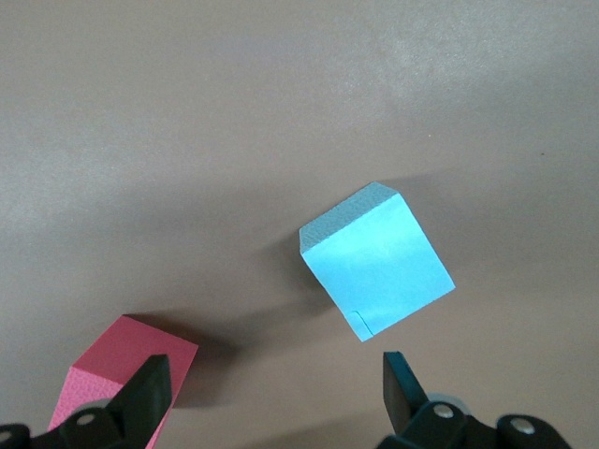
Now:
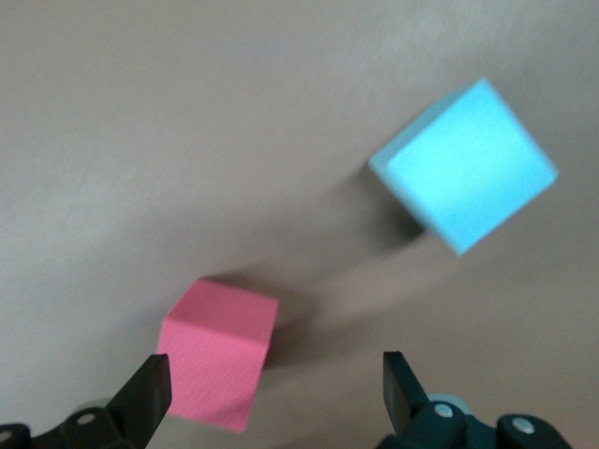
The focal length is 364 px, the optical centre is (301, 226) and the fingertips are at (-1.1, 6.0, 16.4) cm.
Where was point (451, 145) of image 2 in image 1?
[364, 247]
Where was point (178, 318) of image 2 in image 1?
[86, 365]
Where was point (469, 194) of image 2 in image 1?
[374, 293]
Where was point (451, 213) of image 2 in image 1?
[356, 308]
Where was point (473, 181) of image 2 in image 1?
[379, 283]
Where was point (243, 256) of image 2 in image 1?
[168, 299]
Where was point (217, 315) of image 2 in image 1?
[131, 362]
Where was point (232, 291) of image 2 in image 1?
[153, 333]
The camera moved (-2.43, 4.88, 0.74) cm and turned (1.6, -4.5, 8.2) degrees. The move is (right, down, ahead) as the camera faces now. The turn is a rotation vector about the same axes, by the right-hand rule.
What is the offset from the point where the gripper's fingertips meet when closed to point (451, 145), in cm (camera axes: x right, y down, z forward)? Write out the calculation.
In image 1: (364, 247)
Lens distortion: small
Corrected for the turn = (364, 247) rotated by (-1.6, 4.5, -8.2) degrees = (397, 246)
Parallax in y = 246 − 145 = 101 px
Pixels from centre = 246 − 226 = 20 px
Depth = (focal length × move down − pixels from centre × move ahead) ÷ parallax = (364 × 4.88 − 20 × 0.74) ÷ 101 = (1776.32 − 14.8) ÷ 101 = 1761.52 ÷ 101 = 17.4 cm
Right of the camera = (x − centre x) × depth ÷ focal length = (451 − 301) × 17.4 ÷ 364 = 7.2 cm
Down from the camera = (y − centre y) × depth ÷ focal length = (145 − 226) × 17.4 ÷ 364 = -3.9 cm
From the fingertips = (right, down, depth) − fingertips = (7.2, -3.9, 17.4) − (-1.1, 6.0, 16.4) = (8.3, -9.9, 1.0) cm
Between the fingers? no
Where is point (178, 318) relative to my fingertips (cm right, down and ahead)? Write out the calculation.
In image 1: (86, 365)
Lens distortion: small
Corrected for the turn = (86, 365) rotated by (-1.6, 4.5, -8.2) degrees = (142, 398)
Parallax in y = 398 − 318 = 80 px
Pixels from centre = 398 − 226 = 172 px
Depth = (focal length × move down − pixels from centre × move ahead) ÷ parallax = (364 × 4.88 − 172 × 0.74) ÷ 80 = (1776.32 − 127.28) ÷ 80 = 1649.04 ÷ 80 = 20.6 cm
Right of the camera = (x − centre x) × depth ÷ focal length = (178 − 301) × 20.6 ÷ 364 = -7.0 cm
Down from the camera = (y − centre y) × depth ÷ focal length = (318 − 226) × 20.6 ÷ 364 = 5.2 cm
From the fingertips = (right, down, depth) − fingertips = (-7.0, 5.2, 20.6) − (-1.1, 6.0, 16.4) = (-5.9, -0.8, 4.2) cm
Between the fingers? no
